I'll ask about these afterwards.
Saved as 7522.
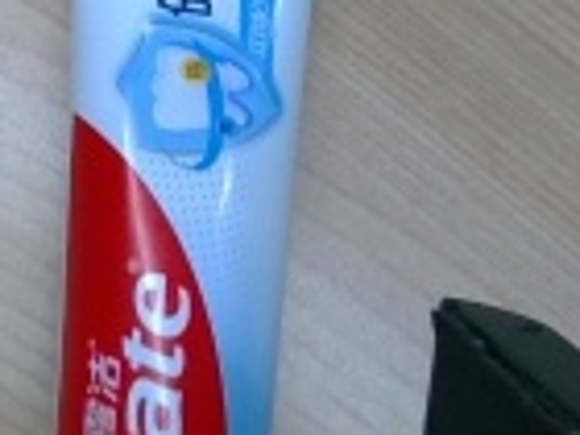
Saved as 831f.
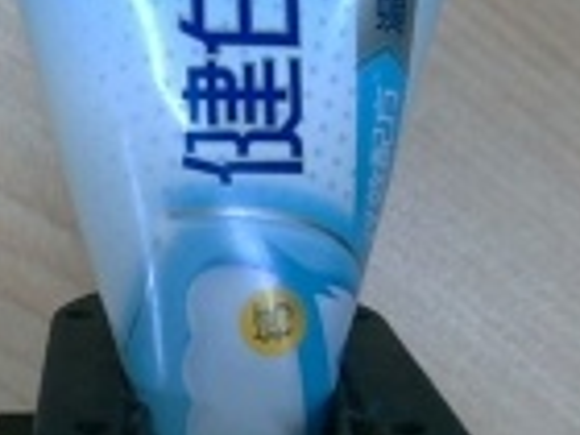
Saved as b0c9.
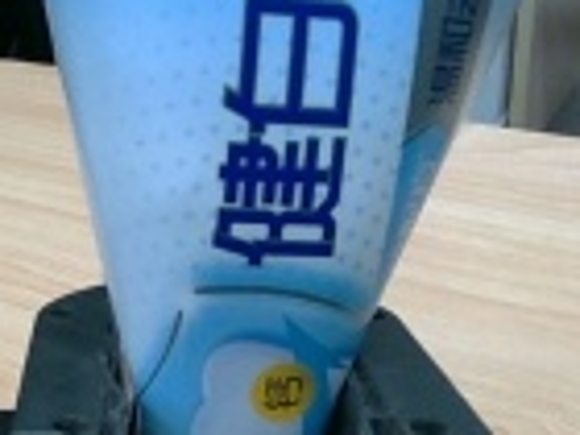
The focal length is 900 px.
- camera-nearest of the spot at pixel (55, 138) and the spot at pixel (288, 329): The spot at pixel (288, 329).
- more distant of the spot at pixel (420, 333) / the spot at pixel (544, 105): The spot at pixel (544, 105).
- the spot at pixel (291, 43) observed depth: 0.073 m.
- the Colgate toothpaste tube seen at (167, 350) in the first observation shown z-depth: 0.149 m.
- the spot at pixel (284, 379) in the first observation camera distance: 0.184 m.
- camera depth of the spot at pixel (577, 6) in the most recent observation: 1.725 m.
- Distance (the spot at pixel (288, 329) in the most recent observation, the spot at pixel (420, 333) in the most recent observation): 0.234 m.
